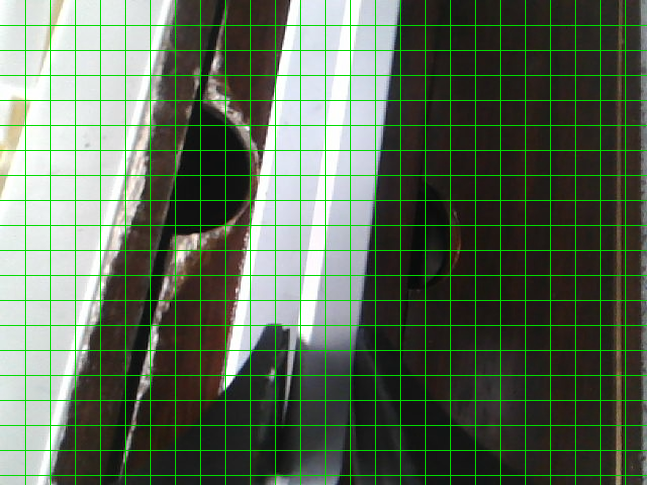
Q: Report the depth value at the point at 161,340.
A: 5.3 inches
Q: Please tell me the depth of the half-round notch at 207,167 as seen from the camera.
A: 5.9 inches
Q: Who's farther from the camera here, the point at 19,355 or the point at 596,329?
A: The point at 596,329
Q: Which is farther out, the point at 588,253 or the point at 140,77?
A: The point at 588,253
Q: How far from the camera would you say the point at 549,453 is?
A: 7.2 inches
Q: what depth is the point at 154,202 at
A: 5.5 inches
